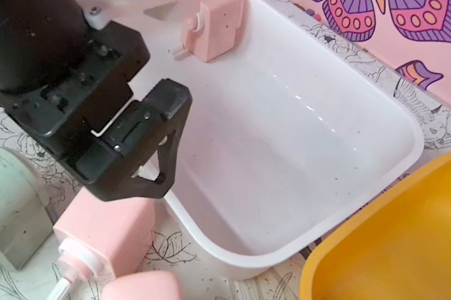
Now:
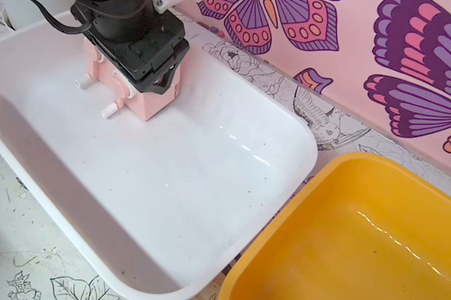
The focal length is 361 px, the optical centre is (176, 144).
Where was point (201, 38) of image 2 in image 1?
[297, 19]
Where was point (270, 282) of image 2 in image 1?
[354, 273]
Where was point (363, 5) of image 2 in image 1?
out of view
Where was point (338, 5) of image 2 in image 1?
out of view
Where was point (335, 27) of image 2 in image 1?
out of view
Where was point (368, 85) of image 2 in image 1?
out of view
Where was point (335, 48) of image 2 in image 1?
out of view
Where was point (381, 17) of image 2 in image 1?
out of view
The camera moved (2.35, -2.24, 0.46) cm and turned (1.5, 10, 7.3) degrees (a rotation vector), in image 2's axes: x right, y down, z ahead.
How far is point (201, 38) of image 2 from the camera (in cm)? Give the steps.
Match in image 1: (297, 19)
Lens distortion: small, but non-square pixels can throw off triangulation
Depth ≈ 58.8 cm
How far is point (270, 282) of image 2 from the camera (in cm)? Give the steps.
Match in image 1: (354, 273)
Lens distortion: small, but non-square pixels can throw off triangulation
Depth ≈ 33.3 cm
